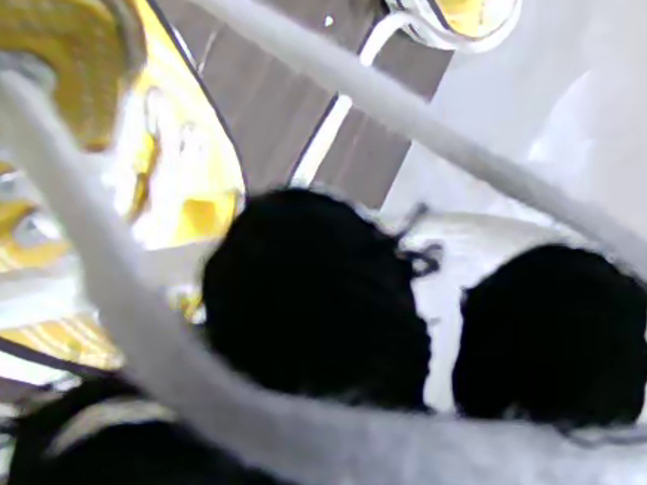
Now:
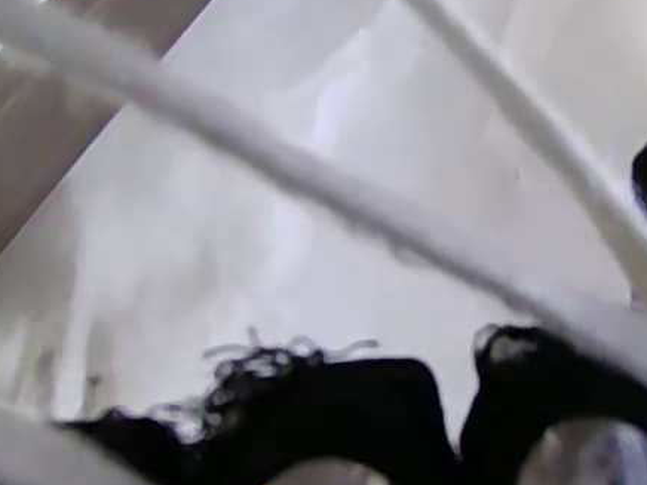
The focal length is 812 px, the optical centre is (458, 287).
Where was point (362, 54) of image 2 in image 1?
[543, 159]
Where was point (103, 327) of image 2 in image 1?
hidden
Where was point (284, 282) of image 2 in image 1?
hidden
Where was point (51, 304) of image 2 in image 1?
hidden
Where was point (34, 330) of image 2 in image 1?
hidden
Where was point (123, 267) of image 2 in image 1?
hidden
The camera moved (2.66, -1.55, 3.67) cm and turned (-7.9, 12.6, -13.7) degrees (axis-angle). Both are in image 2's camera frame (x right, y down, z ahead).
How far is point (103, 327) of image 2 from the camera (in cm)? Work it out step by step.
Same point in image 1: hidden, so can't triangulate
Depth ≈ 43.4 cm
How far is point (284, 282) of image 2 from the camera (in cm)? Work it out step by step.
Same point in image 1: hidden, so can't triangulate
Depth ≈ 47.0 cm
